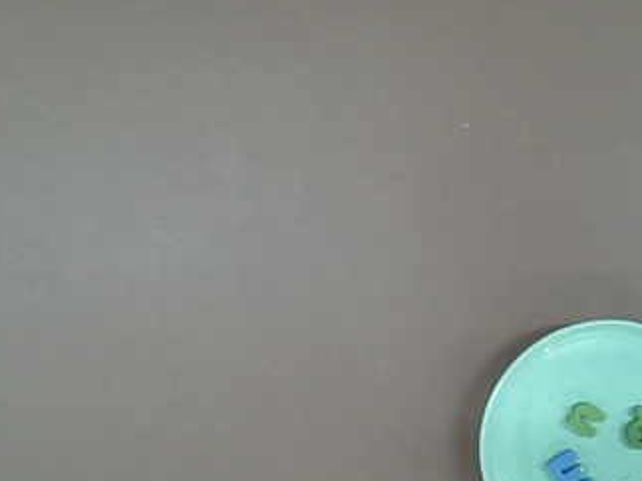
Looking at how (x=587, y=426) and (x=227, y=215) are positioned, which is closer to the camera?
(x=587, y=426)

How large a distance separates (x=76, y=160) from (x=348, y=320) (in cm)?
25.7

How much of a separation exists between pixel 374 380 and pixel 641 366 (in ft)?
0.699

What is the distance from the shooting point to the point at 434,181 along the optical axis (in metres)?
0.620

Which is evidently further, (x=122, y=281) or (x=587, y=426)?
(x=122, y=281)

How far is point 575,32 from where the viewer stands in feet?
2.012

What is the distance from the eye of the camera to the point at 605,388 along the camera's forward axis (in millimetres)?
589

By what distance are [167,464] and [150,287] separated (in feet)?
0.477

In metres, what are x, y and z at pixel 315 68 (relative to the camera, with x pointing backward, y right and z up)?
(-0.636, -0.003, 0.137)

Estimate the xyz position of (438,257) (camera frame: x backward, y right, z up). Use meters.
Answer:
(-0.616, 0.095, -0.014)

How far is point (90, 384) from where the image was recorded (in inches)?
25.29

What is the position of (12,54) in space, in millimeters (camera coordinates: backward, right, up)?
(-664, -248, 149)

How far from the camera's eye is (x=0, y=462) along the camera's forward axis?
647 mm

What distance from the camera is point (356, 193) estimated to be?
2.055 feet

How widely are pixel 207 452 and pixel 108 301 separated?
147 mm

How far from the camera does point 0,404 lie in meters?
0.650

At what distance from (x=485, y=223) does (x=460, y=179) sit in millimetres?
41

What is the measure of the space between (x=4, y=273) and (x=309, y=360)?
10.21 inches

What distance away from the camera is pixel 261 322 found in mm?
629

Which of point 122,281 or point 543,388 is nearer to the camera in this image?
point 543,388

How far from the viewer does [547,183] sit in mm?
609
